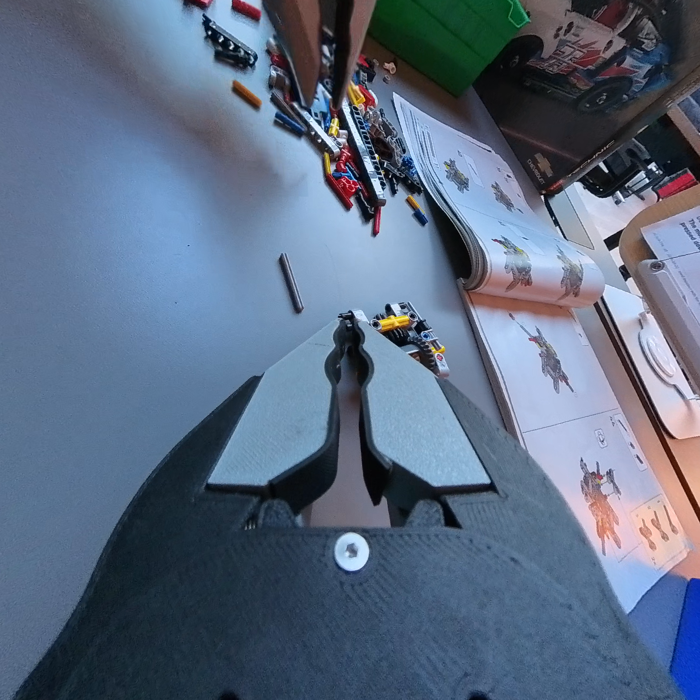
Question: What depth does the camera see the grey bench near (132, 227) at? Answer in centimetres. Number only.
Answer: 15.0

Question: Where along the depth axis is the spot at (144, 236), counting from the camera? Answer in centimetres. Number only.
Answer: 15.1

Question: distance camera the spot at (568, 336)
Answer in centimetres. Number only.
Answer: 32.0

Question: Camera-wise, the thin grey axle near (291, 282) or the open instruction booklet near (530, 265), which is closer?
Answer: thin grey axle

